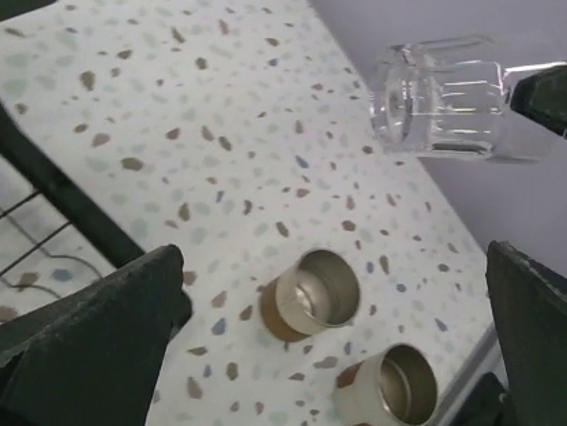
Q: To push the tan cup at pixel (385,393) out of the shot without it ever being centred, should the camera turn right or left?
A: left
Q: If pixels are streamed from the bottom row upward, does the tan-and-metallic cup at pixel (308,281) arrive before the tan cup at pixel (385,393)?
A: no
Q: If this photo were flipped upside down, would the tan-and-metallic cup at pixel (308,281) appear below the tan cup at pixel (385,393)?
A: yes
